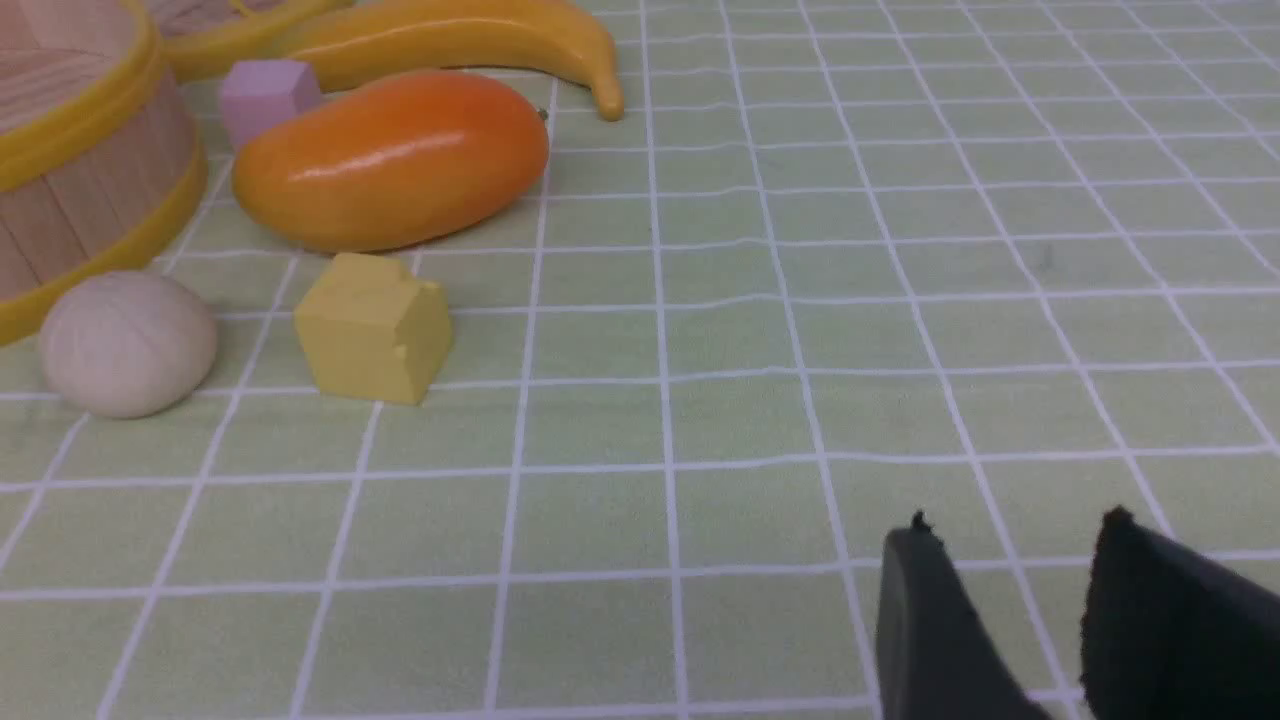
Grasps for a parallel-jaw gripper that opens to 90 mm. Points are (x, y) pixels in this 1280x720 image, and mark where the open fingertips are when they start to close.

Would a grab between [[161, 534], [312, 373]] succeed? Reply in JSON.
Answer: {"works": false, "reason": "misses"}

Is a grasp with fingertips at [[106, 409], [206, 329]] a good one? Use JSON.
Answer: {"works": false, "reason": "too_narrow"}

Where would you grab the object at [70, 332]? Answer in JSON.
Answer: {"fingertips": [[27, 420], [252, 319]]}

